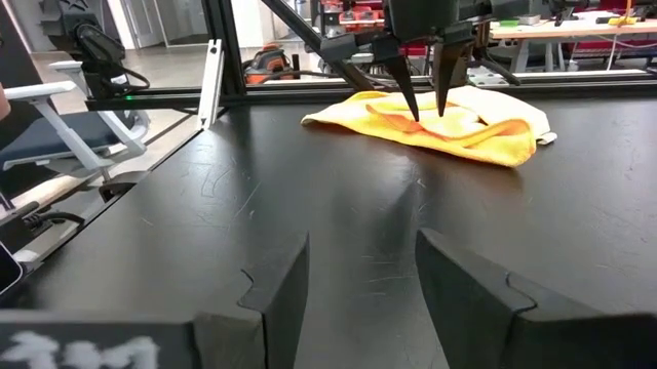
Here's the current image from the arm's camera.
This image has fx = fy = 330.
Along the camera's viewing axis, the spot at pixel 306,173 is 0.33 meters out.
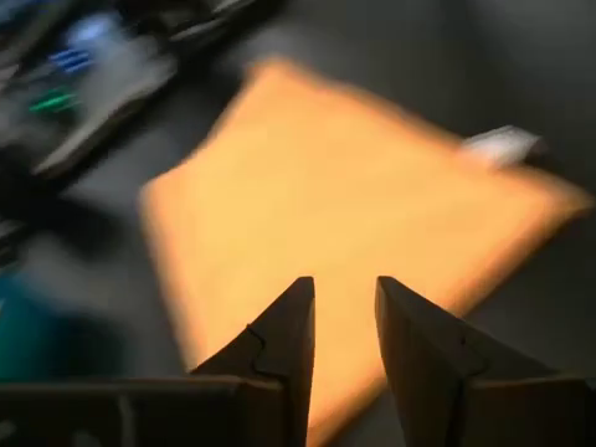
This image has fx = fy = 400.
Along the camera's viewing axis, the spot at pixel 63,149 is 0.65 meters out.
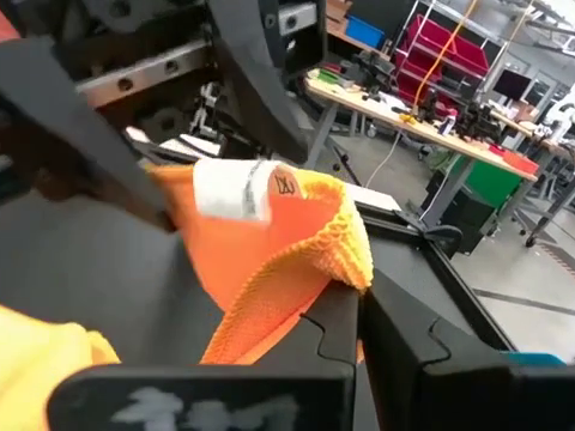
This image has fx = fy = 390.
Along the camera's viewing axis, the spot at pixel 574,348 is 2.19 meters out.
